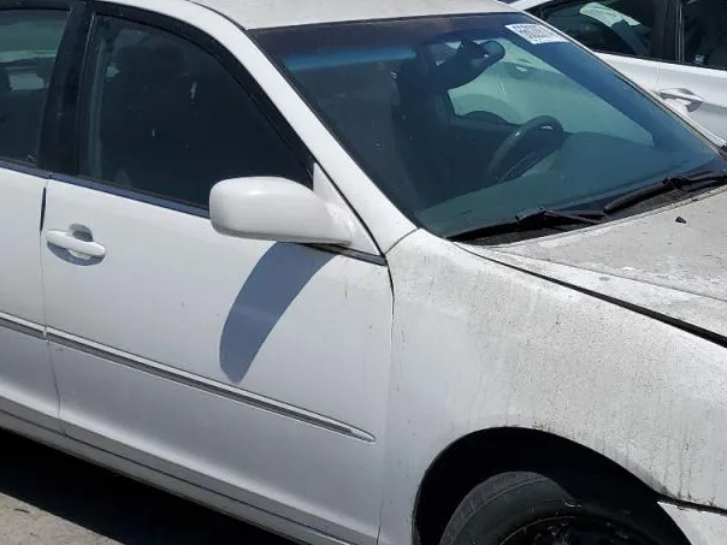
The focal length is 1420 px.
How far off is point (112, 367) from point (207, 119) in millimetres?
722

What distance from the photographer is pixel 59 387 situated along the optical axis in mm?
4137

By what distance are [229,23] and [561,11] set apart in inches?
182

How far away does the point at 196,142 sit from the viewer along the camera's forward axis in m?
3.83

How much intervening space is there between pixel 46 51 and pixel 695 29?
14.5 ft

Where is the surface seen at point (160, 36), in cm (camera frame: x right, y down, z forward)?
(-55, -64, 399)

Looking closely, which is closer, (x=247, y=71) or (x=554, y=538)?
(x=554, y=538)

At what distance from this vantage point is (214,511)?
4.64 m

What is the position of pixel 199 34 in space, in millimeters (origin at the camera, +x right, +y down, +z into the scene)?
(-434, -632, 3883)

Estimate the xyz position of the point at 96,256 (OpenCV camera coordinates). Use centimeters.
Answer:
(-72, -4, 391)

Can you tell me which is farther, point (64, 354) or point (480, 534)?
point (64, 354)

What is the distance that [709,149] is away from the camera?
428cm

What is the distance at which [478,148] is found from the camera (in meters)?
3.81

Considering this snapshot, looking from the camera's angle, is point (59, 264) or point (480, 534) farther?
point (59, 264)

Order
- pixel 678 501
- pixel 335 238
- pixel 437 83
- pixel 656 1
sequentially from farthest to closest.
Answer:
pixel 656 1
pixel 437 83
pixel 335 238
pixel 678 501

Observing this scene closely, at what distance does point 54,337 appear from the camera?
407 centimetres

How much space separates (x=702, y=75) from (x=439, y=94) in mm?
4033

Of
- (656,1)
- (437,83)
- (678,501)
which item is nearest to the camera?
(678,501)

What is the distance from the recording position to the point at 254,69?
12.2 ft

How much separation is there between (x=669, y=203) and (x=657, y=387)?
993 millimetres

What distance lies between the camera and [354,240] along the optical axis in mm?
3378

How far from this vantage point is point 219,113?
3805 mm

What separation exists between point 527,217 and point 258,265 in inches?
26.5
